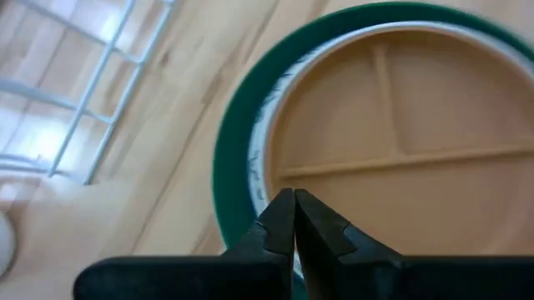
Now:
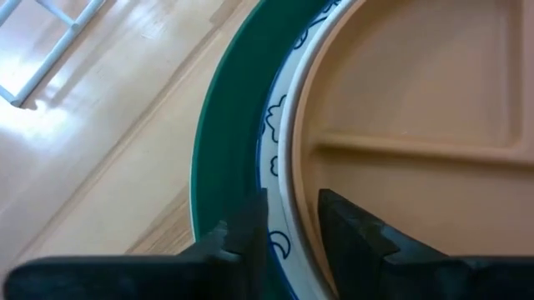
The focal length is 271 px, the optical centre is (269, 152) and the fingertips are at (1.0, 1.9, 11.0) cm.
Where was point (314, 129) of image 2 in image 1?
[278, 168]
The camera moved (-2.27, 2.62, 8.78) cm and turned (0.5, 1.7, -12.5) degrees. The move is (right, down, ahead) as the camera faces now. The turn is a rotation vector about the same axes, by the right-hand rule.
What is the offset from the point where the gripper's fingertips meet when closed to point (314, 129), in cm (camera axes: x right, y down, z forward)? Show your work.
Same point in image 1: (278, 168)
Lens distortion: small
Corrected for the turn = (278, 168) rotated by (-0.5, -1.7, 12.5) degrees = (266, 171)
Parallax in x = 266 − 314 = -48 px
Pixels from centre = 266 − 269 = -3 px
Depth = (focal length × move right − pixels from centre × move ahead) ÷ parallax = (271 × (-2.27) − (-3) × 8.78) ÷ (-48) = (-615.17 − (-26.34)) ÷ (-48) = -588.83 ÷ (-48) = 12.3 cm
Right of the camera = (x − centre x) × depth ÷ focal length = (314 − 269) × 12.3 ÷ 271 = 2.0 cm
Down from the camera = (y − centre y) × depth ÷ focal length = (129 − 152) × 12.3 ÷ 271 = -1.0 cm
Offset = (right, down, depth) − fingertips = (2.0, -1.0, 12.3) − (1.0, 1.9, 11.0) = (1.0, -2.9, 1.3) cm
If I closed now, would that point be between the fingertips? no
